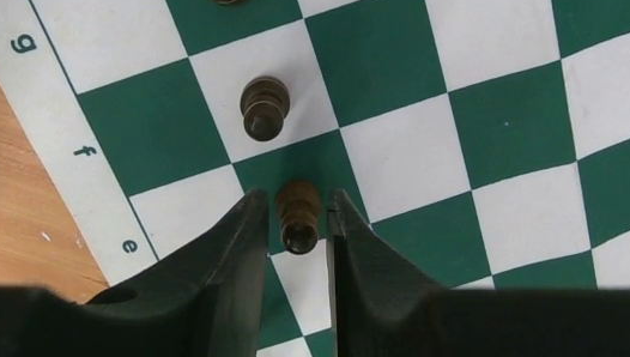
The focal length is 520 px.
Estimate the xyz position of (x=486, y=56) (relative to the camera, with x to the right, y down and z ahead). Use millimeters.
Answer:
(55, -39, 163)

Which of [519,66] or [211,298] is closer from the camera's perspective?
[211,298]

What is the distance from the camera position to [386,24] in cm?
15.6

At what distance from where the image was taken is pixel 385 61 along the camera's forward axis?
0.161 m

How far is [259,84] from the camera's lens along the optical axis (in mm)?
155

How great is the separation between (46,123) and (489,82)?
0.143 metres

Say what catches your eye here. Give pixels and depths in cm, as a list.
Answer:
- chessboard [533,125]: 17.3 cm
- dark brown pawn [300,215]: 16.2 cm

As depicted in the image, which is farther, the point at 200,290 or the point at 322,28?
the point at 322,28

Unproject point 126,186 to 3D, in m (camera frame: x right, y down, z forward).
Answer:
(-0.063, 0.002, 0.172)

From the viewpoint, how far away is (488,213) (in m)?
0.186

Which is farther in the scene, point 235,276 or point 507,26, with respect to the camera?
point 507,26

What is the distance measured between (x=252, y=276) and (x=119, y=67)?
8.4cm

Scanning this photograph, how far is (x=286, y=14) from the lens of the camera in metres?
0.153

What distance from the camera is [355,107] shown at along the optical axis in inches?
6.56

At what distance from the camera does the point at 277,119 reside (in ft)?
0.461

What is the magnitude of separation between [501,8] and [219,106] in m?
0.094

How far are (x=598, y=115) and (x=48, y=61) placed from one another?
0.590 ft

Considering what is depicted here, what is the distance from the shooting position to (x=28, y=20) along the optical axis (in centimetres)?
14.9
